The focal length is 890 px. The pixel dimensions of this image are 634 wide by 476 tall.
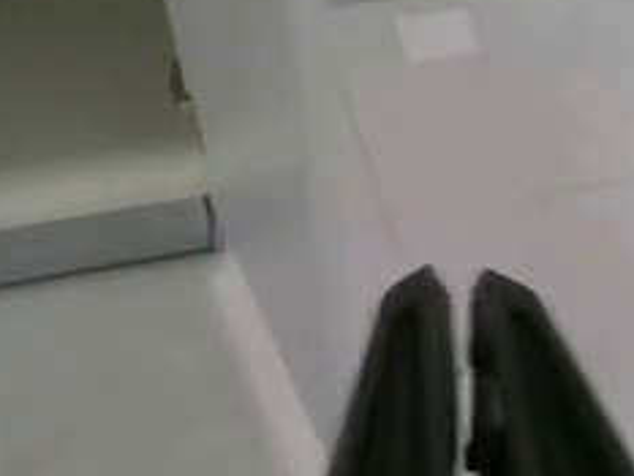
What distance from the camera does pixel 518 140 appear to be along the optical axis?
3.727 ft

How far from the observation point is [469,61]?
1271 millimetres

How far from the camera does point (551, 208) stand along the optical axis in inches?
40.98

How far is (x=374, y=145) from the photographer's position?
3.778 feet

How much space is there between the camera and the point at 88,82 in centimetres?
108.6

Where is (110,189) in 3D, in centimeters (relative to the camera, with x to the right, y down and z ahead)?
(-21.3, -4.8, 94.8)

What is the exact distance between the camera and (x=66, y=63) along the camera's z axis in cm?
111.8

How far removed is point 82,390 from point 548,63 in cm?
77.0

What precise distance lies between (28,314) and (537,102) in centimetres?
69.4

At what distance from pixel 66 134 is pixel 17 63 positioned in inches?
6.67

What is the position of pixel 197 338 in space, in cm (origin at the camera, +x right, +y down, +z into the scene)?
(-12.6, 10.9, 94.4)

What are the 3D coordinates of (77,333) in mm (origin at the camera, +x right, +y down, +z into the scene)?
(-256, 105, 967)

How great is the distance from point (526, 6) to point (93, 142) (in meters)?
0.709

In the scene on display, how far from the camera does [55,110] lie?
3.453 feet

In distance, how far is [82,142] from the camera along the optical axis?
100.3cm

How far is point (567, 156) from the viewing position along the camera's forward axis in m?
1.106

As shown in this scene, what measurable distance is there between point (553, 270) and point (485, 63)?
1.339 feet

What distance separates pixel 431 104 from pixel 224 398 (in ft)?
1.725
